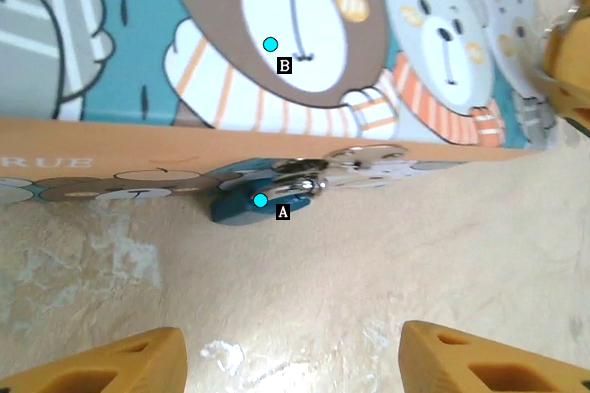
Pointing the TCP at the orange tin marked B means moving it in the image up.
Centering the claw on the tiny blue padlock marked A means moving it 8 millimetres left and 23 millimetres up.
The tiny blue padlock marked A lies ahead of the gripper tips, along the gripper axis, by 31 millimetres.
